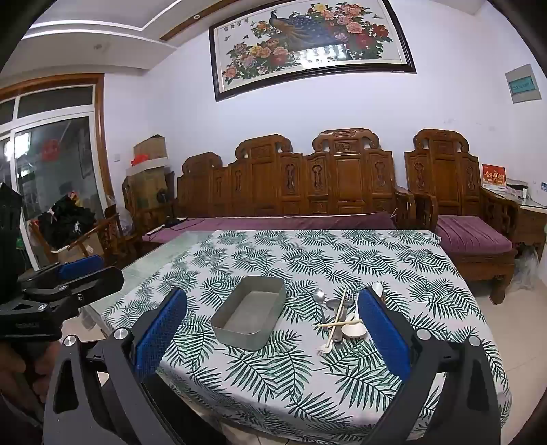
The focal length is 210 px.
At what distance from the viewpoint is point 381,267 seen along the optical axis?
60.1cm

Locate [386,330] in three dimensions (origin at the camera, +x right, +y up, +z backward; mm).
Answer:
(55, -47, -81)

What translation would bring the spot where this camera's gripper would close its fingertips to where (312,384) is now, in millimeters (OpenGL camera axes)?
(69, -232, -163)

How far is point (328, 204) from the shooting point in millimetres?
1561

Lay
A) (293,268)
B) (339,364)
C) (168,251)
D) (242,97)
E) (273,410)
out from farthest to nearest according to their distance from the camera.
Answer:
(242,97) → (168,251) → (293,268) → (339,364) → (273,410)

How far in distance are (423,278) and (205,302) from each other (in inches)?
25.55

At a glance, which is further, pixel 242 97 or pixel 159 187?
pixel 159 187

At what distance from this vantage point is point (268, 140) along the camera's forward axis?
1.672 m

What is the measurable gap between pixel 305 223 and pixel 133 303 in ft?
3.807

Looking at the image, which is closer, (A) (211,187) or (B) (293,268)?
(B) (293,268)

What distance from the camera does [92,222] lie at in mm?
1473

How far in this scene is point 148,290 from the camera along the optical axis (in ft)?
2.131

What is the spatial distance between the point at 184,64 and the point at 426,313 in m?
2.814

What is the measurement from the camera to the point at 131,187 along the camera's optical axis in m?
1.852

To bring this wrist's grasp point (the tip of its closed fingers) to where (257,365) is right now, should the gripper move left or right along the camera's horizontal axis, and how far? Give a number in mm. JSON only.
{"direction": "left", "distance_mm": 30}

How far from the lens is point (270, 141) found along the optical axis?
167.0cm

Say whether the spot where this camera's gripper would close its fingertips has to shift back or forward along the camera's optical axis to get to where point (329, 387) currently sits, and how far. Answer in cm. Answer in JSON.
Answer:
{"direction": "forward", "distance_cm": 15.1}

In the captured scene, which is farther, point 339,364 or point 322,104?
point 322,104

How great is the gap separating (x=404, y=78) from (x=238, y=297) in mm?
1848

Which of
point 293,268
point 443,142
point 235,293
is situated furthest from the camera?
point 443,142

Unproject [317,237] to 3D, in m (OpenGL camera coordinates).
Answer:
(0.198, -0.027, -0.913)

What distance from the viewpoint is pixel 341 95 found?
1339 mm

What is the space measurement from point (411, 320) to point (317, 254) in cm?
43.2

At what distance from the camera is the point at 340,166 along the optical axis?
149.6 cm

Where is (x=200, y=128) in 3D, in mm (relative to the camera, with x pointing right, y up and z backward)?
(-745, 1061, -1905)

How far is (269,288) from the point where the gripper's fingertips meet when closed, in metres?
0.460

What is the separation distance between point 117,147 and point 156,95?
2.667ft
